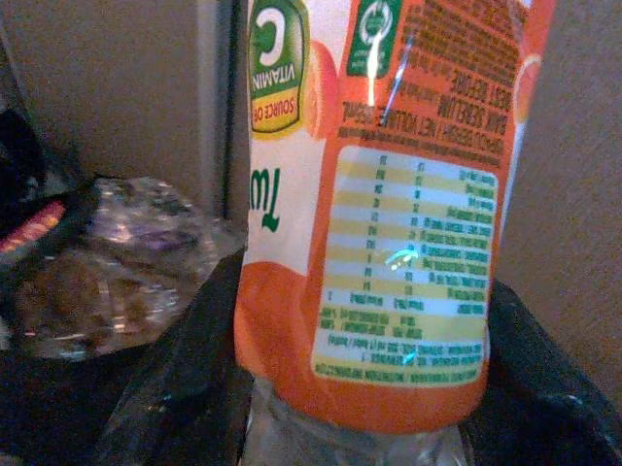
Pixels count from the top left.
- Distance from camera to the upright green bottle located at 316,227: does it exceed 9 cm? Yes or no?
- no upright green bottle in view
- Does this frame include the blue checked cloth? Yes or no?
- no
